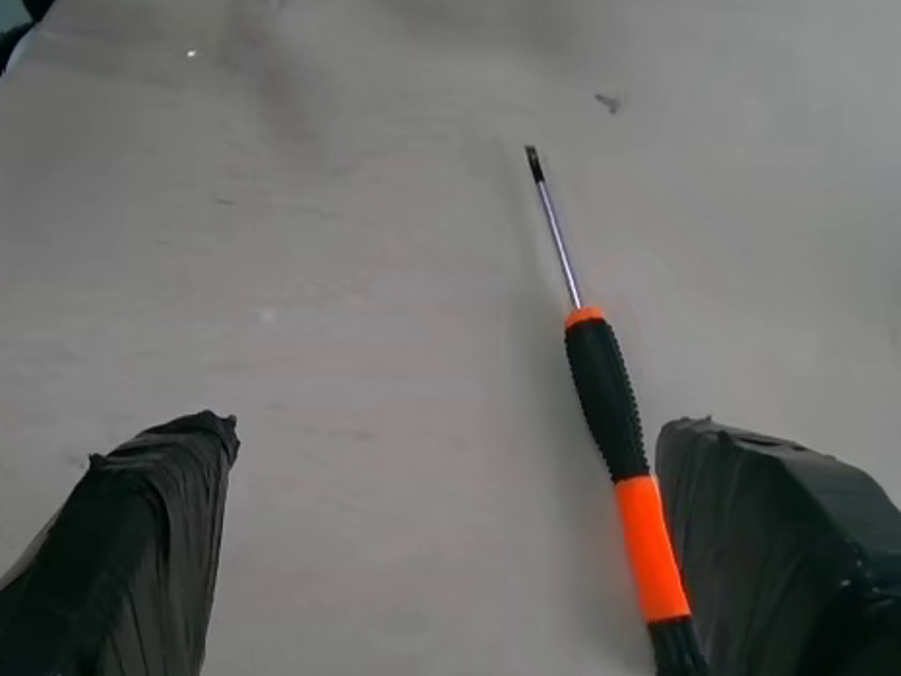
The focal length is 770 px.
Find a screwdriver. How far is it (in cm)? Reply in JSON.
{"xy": [601, 380], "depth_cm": 18.8}
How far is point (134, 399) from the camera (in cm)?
19.2
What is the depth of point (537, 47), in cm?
23.2
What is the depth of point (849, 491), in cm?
7.1
